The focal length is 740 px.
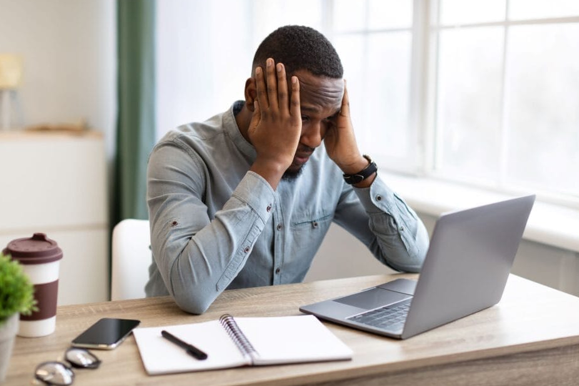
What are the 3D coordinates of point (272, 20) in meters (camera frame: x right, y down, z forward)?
(-0.08, -0.79, 3.39)

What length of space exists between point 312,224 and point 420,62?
1225 millimetres

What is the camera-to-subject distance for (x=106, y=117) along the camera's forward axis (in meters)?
3.82

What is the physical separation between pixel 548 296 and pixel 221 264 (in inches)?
27.8

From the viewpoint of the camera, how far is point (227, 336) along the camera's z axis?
129 cm

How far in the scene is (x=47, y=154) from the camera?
333cm

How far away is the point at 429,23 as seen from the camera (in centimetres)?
286

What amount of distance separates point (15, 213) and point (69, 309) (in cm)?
204

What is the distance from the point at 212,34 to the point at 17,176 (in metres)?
1.10

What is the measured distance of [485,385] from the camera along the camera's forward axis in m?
1.29

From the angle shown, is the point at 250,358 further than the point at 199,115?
No

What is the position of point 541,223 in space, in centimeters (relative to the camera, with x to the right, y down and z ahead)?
(71, 9, 207)

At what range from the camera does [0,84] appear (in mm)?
3439

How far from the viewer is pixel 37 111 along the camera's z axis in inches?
146

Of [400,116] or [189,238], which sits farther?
[400,116]

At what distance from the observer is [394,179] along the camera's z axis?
2940 millimetres

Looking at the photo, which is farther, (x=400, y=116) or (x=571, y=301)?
(x=400, y=116)

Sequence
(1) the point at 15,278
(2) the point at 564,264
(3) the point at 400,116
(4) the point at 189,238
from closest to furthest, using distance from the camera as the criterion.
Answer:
(1) the point at 15,278 → (4) the point at 189,238 → (2) the point at 564,264 → (3) the point at 400,116

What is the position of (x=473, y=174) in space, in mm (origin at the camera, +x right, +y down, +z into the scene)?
(685, -67, 2743)

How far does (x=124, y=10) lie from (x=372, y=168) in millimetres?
2048

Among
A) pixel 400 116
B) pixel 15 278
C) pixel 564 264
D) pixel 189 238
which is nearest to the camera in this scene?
pixel 15 278

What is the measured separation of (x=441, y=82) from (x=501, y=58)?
1.10ft

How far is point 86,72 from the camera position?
3.75 meters
